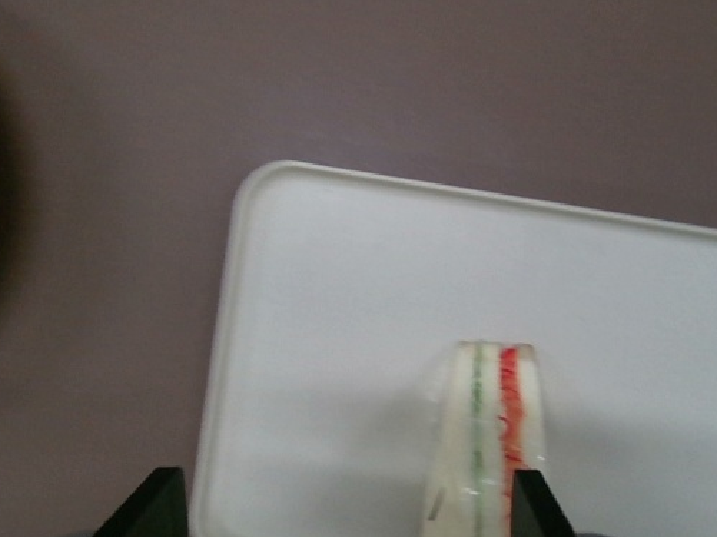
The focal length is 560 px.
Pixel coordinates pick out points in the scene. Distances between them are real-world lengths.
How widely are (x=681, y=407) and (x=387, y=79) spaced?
28.1 centimetres

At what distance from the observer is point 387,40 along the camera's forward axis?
35.9 centimetres

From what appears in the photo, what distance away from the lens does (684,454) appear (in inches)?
13.16

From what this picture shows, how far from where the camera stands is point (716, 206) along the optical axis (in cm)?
33.6

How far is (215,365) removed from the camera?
0.365 meters

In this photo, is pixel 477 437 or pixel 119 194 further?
pixel 119 194

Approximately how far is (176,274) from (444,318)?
17.6 cm

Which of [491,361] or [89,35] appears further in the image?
[89,35]

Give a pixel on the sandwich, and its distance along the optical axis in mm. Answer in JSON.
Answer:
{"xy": [484, 484], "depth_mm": 345}

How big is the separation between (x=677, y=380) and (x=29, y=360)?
42.2cm

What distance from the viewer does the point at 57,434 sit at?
37.5 centimetres

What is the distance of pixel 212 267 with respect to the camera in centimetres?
36.7

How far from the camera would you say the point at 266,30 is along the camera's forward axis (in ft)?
1.203

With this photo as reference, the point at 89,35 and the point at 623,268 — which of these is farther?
the point at 89,35

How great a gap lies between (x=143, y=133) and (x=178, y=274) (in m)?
0.093

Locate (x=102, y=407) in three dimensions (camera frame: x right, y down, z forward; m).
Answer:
(-0.169, 0.092, 0.373)

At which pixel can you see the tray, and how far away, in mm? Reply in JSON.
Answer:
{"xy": [362, 321], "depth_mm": 356}

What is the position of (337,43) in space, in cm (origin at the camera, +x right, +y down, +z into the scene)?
(-1.3, -14.2, 36.2)

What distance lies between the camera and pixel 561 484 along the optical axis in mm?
342
